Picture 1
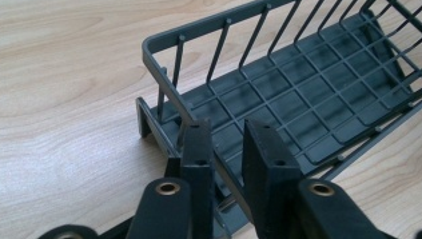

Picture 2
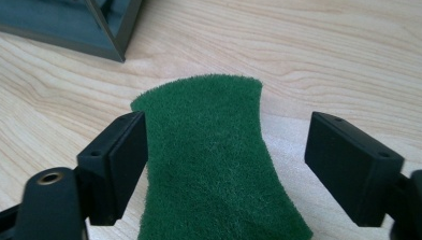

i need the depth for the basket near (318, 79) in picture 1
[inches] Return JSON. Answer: {"result_in": 10}
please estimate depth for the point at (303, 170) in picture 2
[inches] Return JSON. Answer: {"result_in": 5}
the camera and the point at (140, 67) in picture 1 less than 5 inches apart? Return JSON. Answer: {"result": false}
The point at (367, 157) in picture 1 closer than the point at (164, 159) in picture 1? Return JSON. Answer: {"result": false}
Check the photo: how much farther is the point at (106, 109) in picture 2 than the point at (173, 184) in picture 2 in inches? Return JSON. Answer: {"result_in": 2}
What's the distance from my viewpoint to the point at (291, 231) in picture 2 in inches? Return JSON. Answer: {"result_in": 4}
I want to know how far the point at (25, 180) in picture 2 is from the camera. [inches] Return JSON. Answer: {"result_in": 6}
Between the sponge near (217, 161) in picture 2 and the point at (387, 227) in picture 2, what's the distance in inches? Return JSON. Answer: {"result_in": 4}
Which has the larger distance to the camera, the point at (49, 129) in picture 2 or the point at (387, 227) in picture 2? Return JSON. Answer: {"result": "point at (49, 129) in picture 2"}
